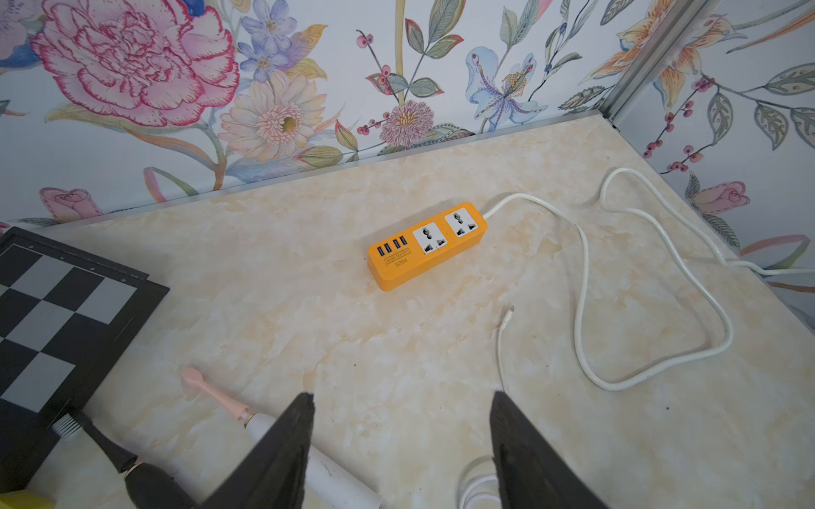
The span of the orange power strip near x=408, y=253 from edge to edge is 5.5 centimeters.
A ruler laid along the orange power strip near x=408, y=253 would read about 16.2 centimeters.
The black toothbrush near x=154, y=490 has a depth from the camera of 22.8 centimeters.
